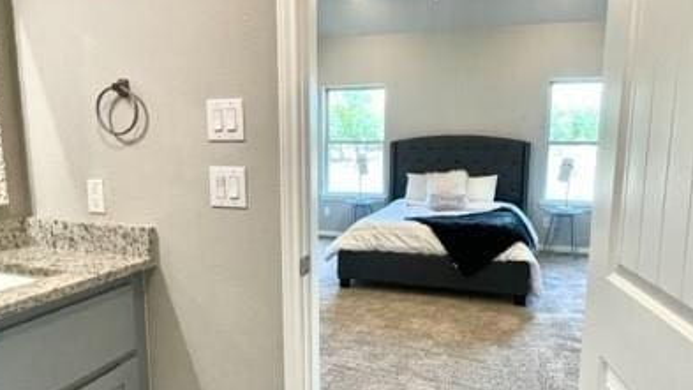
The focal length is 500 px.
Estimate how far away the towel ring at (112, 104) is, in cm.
158.6
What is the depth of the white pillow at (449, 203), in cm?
481.1
